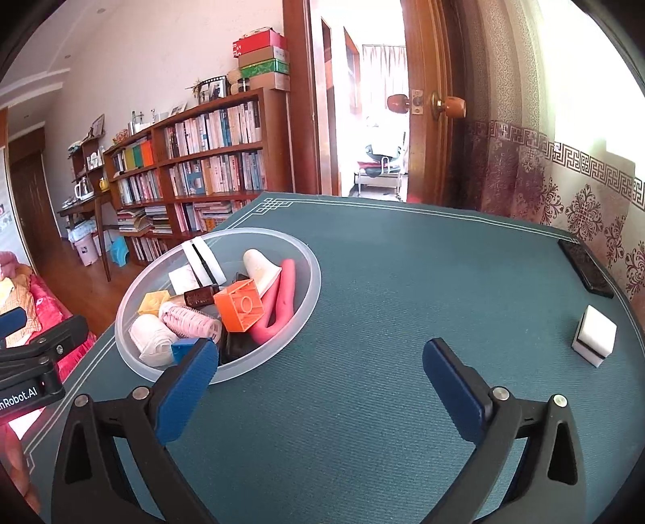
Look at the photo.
[request] Checking: how far is the point at [315, 462] from my camera right now, in centimetres? No need to be exact.
[reply] It's roughly 12 cm from the lens.
[request] Of the point at [219, 439] and the point at [354, 152], which one is farther from the camera?
[reply] the point at [354, 152]
[request] depth check: the point at [184, 200] vs the point at [280, 465], which is farther
[reply] The point at [184, 200] is more distant.
[request] Let me know the depth of the point at [402, 346]. Answer in centimetres. No need to be exact.
[reply] That's 20 cm.
[request] What's the straight distance from the point at [354, 152] over to the point at [315, 462], in centimetres? No need to be exact.
[reply] roughly 322 cm
[request] The point at [186, 375] — depth, in centimetres? No need to be exact.
[reply] I'd estimate 8 cm.
[request] Determine the distance from the point at [186, 375] to the point at [184, 200]. Answer in centimetres. No need to be exact.
[reply] Looks like 153 cm.
